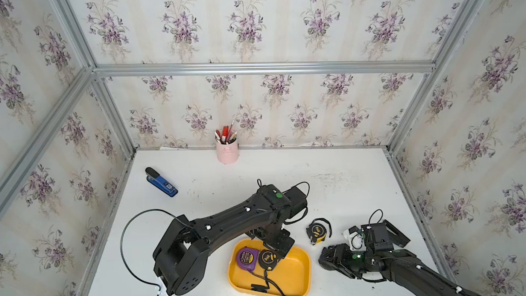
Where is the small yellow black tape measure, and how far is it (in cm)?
(316, 231), 93.8 cm
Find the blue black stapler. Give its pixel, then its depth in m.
(154, 177), 1.070 m
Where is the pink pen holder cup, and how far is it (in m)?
(226, 154), 1.121 m
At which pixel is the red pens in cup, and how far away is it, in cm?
(225, 136), 113.4 cm
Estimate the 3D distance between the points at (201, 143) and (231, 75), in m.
0.350
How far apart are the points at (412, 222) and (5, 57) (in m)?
1.295
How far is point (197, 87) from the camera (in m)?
1.051
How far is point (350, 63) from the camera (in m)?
0.979
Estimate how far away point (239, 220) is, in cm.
55.1
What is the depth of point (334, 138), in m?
1.251
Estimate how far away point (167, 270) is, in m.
0.508
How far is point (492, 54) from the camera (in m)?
0.775
